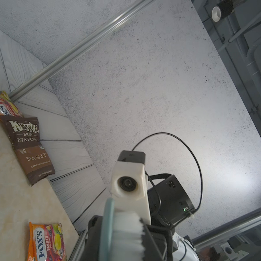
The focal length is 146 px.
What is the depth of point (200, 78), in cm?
72.6
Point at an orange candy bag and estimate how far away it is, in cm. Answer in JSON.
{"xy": [46, 241], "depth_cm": 46.3}
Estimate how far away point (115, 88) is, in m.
0.786
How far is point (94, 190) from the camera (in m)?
0.845
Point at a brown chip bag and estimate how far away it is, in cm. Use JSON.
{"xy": [28, 147], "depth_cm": 57.7}
